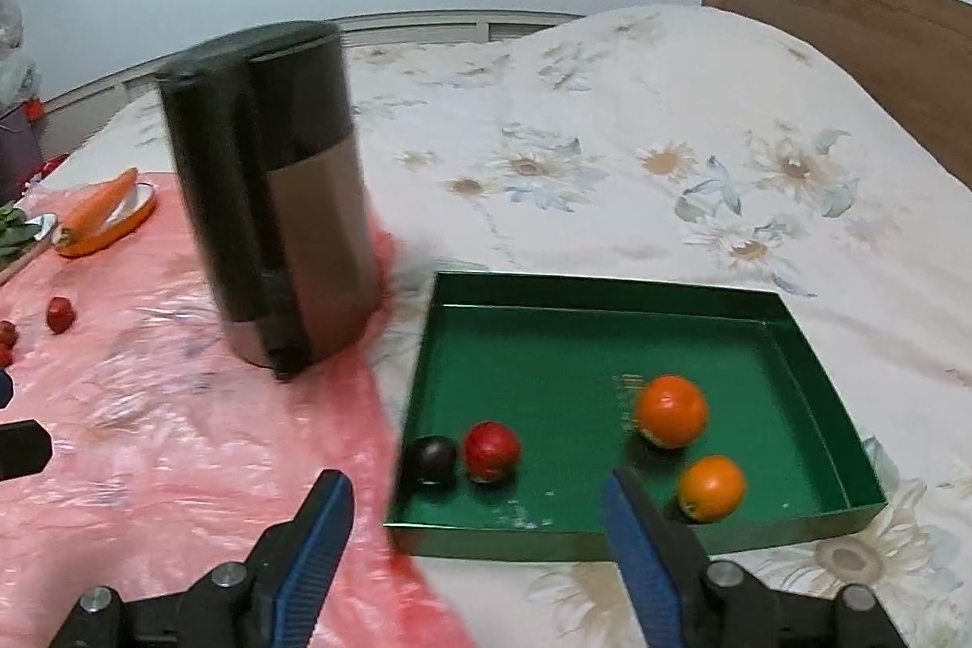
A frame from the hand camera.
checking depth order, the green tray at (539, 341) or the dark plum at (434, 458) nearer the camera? The dark plum.
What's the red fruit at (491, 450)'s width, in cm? About 3.3 centimetres.
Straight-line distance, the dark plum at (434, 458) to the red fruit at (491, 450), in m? About 0.032 metres.
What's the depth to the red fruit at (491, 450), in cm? About 26.0 centimetres.
